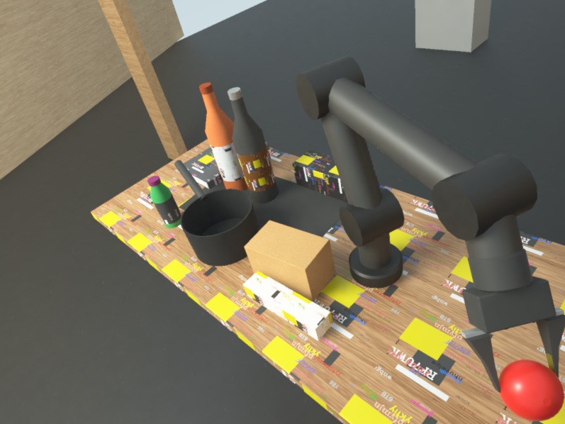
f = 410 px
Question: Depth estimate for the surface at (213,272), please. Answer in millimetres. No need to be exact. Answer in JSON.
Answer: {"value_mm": 936}

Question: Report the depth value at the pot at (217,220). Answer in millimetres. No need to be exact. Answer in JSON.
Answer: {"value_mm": 1061}

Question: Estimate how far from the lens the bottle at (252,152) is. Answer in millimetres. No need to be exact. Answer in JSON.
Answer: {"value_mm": 998}

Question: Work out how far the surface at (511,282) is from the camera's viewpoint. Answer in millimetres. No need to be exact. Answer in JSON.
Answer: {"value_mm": 483}

